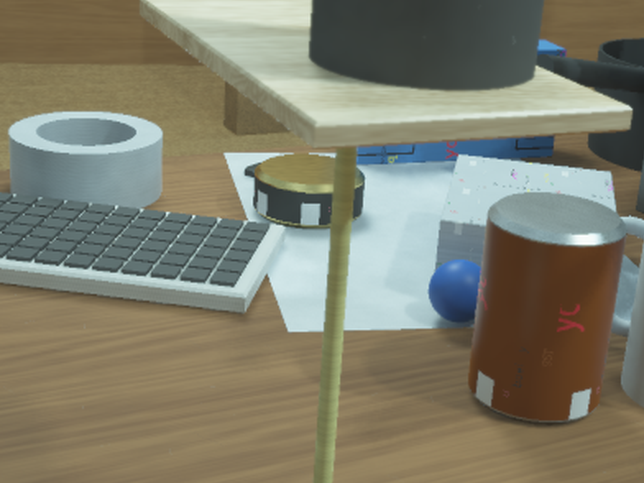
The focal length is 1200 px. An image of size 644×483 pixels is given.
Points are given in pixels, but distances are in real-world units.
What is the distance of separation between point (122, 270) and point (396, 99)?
1.446 ft

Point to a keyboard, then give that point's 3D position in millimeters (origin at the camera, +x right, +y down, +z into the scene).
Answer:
[51, 243], at (-177, 2, 797)

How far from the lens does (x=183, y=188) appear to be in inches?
38.21

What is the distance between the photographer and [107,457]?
59.0cm

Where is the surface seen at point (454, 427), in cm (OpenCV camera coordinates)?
(7.0, 9.9, 63.6)

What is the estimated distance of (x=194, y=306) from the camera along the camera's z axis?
75.4 cm

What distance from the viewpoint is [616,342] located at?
748 mm

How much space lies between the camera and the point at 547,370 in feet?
2.061

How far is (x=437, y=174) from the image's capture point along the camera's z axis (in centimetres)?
104.5

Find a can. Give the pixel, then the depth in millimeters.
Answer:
(301,191), 886 millimeters

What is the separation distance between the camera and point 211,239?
0.823 m

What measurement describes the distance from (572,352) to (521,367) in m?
0.028

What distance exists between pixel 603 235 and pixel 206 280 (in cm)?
26.6

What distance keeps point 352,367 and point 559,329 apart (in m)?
0.132

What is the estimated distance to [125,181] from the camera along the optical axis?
90.1 cm

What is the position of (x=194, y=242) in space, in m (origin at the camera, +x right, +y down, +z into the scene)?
(-0.086, 0.001, 0.815)
